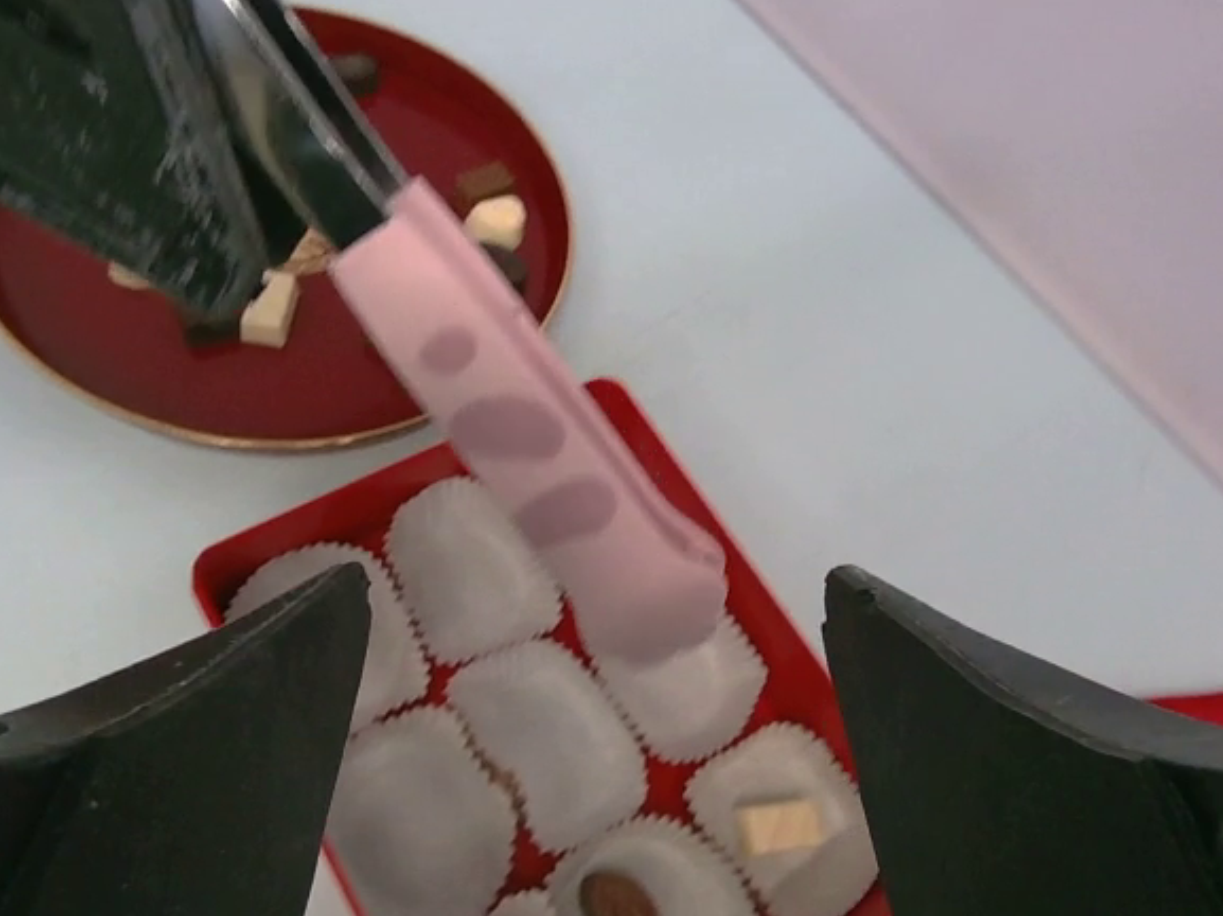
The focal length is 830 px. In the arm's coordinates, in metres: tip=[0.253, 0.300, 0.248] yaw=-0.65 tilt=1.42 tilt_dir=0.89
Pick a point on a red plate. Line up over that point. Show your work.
Red plate: at (335, 382)
Going straight down, the gripper lands at: (592, 582)
Error right in the picture ~ -0.082 m
Error up in the picture ~ 0.192 m
Picture right, in the arm's axes = (cos(yaw), sin(yaw)) = (cos(-0.65), sin(-0.65)) = (0.796, -0.605)
Picture up, in the arm's axes = (-sin(yaw), cos(yaw)) = (0.605, 0.796)
Move = error right * picture right + error up * picture up = -0.082 * (0.796, -0.605) + 0.192 * (0.605, 0.796) = (0.051, 0.202) m
Target = tip + move = (0.253, 0.300) + (0.051, 0.202) = (0.304, 0.502) m
Length of the move = sqrt(0.051**2 + 0.202**2) = 0.208 m
Lined up before moving (within 0.02 m)? 0.208 >= 0.02, so no
